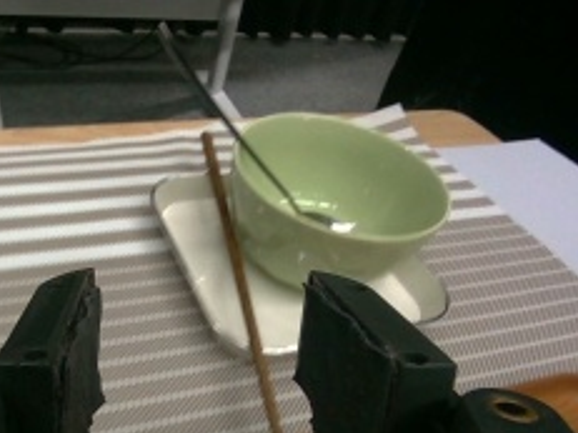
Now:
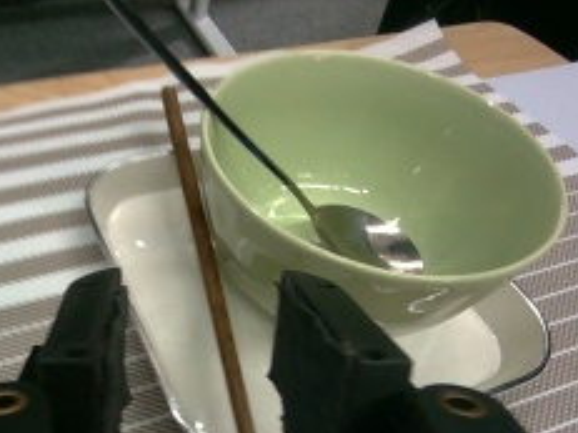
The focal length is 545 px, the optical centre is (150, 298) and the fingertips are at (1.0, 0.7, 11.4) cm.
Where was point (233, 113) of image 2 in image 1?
[254, 148]
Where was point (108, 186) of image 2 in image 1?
[167, 191]
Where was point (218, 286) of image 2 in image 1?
[239, 258]
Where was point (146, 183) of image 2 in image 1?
[190, 193]
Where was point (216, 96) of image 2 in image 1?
[242, 136]
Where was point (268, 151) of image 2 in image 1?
[276, 174]
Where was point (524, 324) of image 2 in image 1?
[432, 289]
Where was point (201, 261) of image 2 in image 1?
[227, 242]
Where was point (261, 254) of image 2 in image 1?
[275, 234]
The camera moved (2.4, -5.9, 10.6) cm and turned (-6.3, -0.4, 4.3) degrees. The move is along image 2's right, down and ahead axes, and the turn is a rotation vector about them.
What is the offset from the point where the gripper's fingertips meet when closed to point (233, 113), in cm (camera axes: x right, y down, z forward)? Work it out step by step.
Same point in image 1: (254, 148)
Lens distortion: small
Corrected for the turn = (254, 148) rotated by (6.3, 0.4, -4.3) degrees = (248, 73)
Shift in y = 73 - 113 = -40 px
Pixels from centre = 73 - 298 = -225 px
Depth = (focal length * move down - pixels from centre * move ahead) / shift = (545 * (-5.9) - (-225) * 10.6) / (-40) = (-3215.5 - (-2385)) / (-40) = -830.5 / (-40) = 20.8 cm
Right of the camera = (x - centre x) * depth / focal length = (233 - 150) * 20.8 / 545 = 3.2 cm
Down from the camera = (y - centre y) * depth / focal length = (113 - 298) * 20.8 / 545 = -7.1 cm
From the fingertips = (right, down, depth) - fingertips = (3.2, -7.1, 20.8) - (1.0, 0.7, 11.4) = (2.2, -7.8, 9.4) cm
Between the fingers? no
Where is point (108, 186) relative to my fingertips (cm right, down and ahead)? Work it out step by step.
Same point in image 1: (167, 191)
Lens distortion: small
Corrected for the turn = (167, 191) rotated by (6.3, 0.4, -4.3) degrees = (161, 126)
Shift in y = 126 - 186 = -60 px
Pixels from centre = 126 - 298 = -172 px
Depth = (focal length * move down - pixels from centre * move ahead) / shift = (545 * (-5.9) - (-172) * 10.6) / (-60) = (-3215.5 - (-1823.2)) / (-60) = -1392.3 / (-60) = 23.2 cm
Right of the camera = (x - centre x) * depth / focal length = (108 - 150) * 23.2 / 545 = -1.8 cm
Down from the camera = (y - centre y) * depth / focal length = (186 - 298) * 23.2 / 545 = -4.8 cm
From the fingertips = (right, down, depth) - fingertips = (-1.8, -4.8, 23.2) - (1.0, 0.7, 11.4) = (-2.8, -5.5, 11.8) cm
Between the fingers? no
